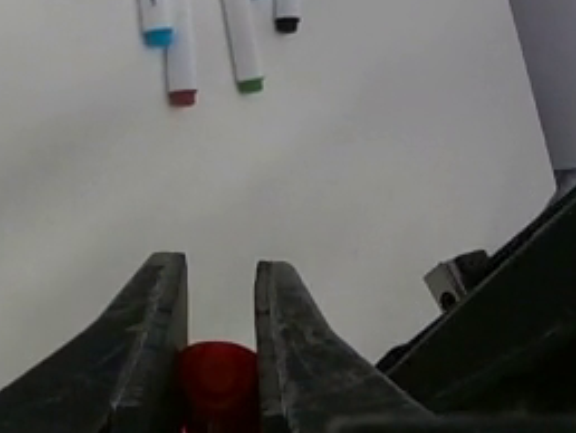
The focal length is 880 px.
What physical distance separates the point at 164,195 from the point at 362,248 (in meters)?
0.16

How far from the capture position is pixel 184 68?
1.301ft

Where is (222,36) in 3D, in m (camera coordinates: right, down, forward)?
(-0.033, -0.089, 0.427)

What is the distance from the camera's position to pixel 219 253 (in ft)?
1.37

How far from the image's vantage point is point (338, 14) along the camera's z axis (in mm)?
511

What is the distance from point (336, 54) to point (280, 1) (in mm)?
59

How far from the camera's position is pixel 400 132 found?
0.56 metres

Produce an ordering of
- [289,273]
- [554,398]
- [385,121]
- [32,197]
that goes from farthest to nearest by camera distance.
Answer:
1. [385,121]
2. [32,197]
3. [554,398]
4. [289,273]

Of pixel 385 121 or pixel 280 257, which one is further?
pixel 385 121

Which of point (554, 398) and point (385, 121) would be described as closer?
point (554, 398)

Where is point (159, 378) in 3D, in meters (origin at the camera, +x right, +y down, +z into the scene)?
(-0.015, 0.018, 0.099)

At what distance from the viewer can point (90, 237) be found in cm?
35.5

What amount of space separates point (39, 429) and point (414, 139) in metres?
0.51

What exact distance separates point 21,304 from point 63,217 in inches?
1.52

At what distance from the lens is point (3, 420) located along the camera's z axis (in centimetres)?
7.8

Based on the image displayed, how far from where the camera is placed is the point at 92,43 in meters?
0.36

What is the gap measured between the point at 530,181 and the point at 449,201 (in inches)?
5.89

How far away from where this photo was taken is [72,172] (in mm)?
349

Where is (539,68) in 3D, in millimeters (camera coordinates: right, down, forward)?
(222, -132, 777)

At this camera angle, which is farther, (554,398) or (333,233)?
(333,233)

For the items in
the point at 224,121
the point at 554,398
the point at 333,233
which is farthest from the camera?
the point at 333,233

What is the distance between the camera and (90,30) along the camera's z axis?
14.17 inches

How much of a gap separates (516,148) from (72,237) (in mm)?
459
